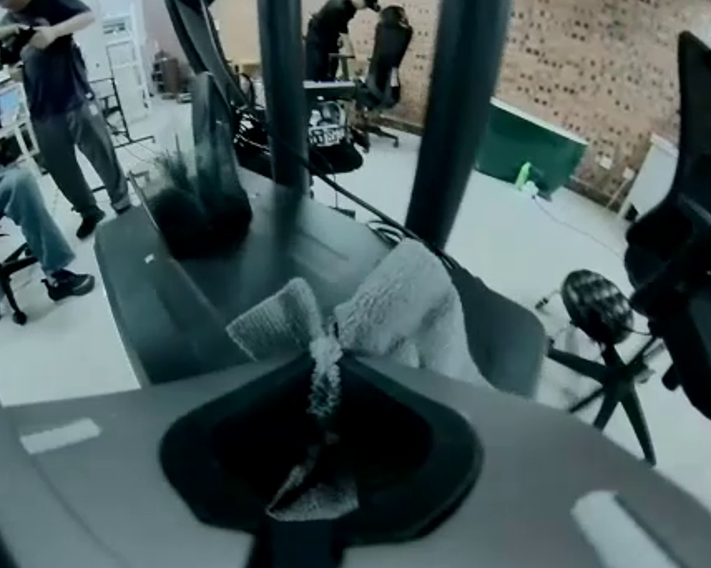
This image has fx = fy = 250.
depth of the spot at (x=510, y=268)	120.1cm
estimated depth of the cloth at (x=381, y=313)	11.3cm
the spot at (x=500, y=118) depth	158.0cm
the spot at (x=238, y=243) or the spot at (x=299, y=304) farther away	the spot at (x=238, y=243)
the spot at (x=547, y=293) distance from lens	110.3cm
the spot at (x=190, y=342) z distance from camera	16.6cm
